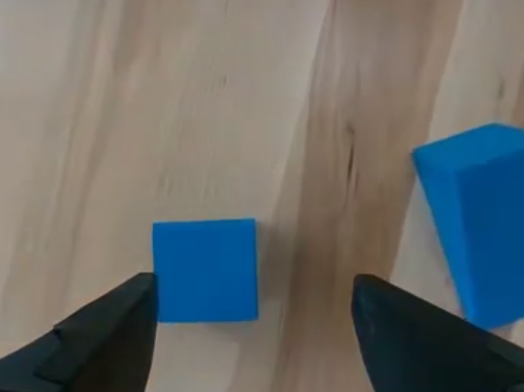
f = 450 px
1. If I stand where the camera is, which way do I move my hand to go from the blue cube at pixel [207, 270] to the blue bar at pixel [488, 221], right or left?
Right
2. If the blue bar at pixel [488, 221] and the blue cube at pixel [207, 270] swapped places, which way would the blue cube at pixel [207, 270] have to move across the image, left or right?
Right
